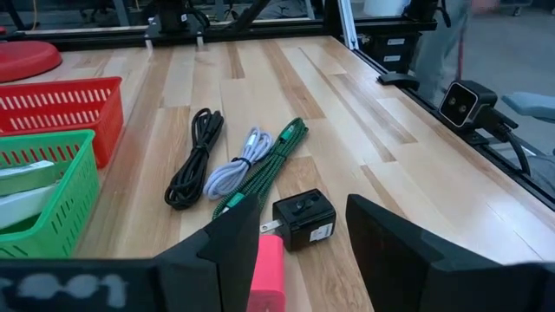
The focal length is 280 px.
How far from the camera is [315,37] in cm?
65.1

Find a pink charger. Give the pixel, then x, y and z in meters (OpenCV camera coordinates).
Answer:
(268, 272), at (-0.007, 0.067, 0.167)

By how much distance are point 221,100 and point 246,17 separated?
0.981ft

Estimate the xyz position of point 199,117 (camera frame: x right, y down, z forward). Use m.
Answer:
(-0.095, -0.050, 0.336)

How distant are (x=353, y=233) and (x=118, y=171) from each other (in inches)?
10.52

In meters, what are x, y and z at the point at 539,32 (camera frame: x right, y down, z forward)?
(2.949, -1.442, 3.161)

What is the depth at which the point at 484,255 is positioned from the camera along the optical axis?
0.213 metres

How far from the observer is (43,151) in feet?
0.785

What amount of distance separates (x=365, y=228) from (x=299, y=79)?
408 millimetres

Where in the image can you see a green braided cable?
(264,173)

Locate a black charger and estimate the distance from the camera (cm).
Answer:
(304, 220), 20.2 cm

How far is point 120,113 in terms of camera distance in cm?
33.3

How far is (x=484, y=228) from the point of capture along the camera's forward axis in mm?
233

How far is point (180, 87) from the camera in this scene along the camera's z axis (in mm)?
440

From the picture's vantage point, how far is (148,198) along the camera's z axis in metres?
0.255

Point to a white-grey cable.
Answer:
(236, 163)

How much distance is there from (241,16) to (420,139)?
47.1cm

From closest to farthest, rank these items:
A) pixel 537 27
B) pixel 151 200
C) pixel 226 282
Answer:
pixel 226 282, pixel 151 200, pixel 537 27

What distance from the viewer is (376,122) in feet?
1.185

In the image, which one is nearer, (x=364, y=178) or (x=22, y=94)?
(x=364, y=178)

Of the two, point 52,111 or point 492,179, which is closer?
point 492,179

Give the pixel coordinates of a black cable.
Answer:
(192,158)
